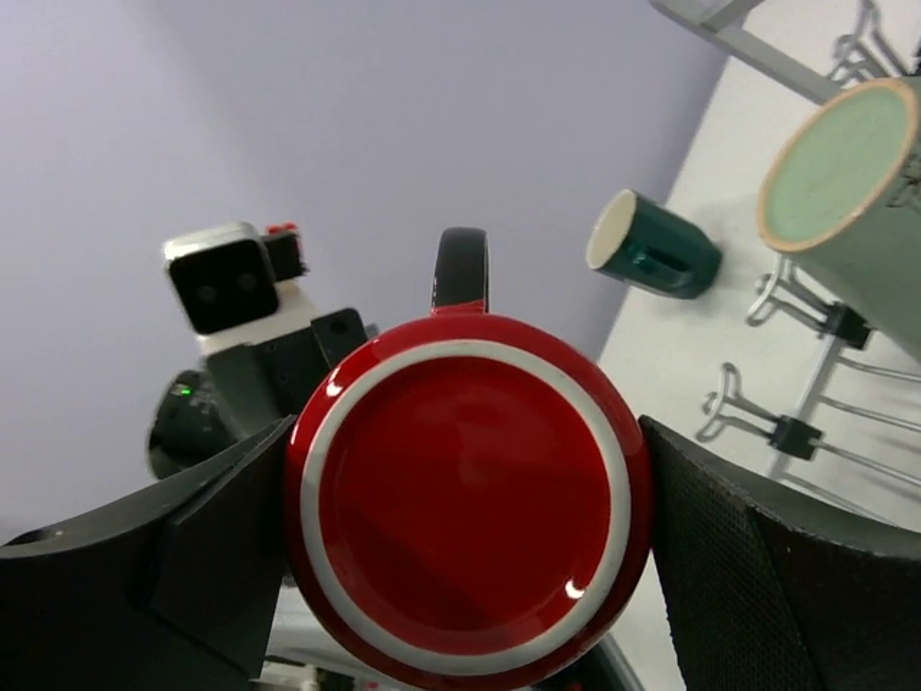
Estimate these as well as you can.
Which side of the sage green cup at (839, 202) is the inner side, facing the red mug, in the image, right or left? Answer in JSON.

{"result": "left"}

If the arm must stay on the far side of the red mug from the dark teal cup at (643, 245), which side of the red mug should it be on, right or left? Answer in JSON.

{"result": "left"}

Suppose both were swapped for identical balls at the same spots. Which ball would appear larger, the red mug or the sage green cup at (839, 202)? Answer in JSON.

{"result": "the red mug"}

